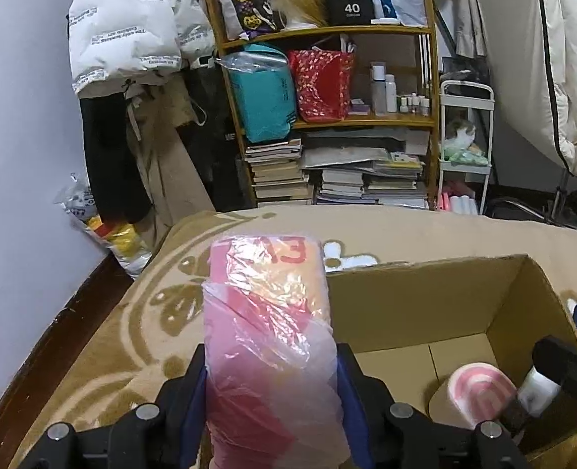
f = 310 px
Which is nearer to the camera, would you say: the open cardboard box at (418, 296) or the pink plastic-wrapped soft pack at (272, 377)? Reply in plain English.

The pink plastic-wrapped soft pack is nearer the lens.

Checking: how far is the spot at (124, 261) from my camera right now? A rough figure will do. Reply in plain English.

1081 mm, roughly.

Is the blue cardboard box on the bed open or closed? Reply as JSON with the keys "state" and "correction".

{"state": "open", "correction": "The cardboard box is brown, not blue."}

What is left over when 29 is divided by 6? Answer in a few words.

A remainder of 5

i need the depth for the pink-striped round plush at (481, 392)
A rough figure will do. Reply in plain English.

Maybe 169 mm.

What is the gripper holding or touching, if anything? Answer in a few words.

A pink plastic-wrapped pack

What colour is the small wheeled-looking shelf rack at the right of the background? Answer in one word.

White

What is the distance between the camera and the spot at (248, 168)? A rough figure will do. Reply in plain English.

Close to 1102 mm.

